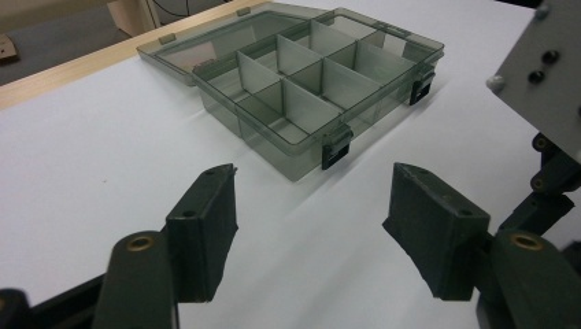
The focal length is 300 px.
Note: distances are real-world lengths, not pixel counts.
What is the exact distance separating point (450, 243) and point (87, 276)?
200mm

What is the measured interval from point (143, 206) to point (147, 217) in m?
0.011

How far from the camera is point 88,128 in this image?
0.270 metres

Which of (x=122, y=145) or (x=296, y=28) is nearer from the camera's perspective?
(x=122, y=145)

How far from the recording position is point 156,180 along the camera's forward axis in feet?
0.748

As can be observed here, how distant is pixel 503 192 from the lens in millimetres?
216

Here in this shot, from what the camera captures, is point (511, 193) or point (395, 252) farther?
point (511, 193)

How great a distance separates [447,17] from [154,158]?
43.0 cm

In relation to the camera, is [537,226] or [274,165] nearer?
[537,226]

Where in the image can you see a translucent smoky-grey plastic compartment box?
[302, 88]

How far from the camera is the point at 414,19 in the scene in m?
0.414

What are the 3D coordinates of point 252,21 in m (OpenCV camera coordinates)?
(-0.052, -0.200, 0.412)

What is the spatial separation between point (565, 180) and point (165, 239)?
7.65 inches

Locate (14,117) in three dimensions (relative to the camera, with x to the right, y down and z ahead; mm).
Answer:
(-263, -45, 281)

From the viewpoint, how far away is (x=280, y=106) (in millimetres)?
261

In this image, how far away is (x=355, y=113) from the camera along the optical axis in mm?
222

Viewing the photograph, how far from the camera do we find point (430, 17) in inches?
16.54

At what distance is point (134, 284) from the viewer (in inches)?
2.14
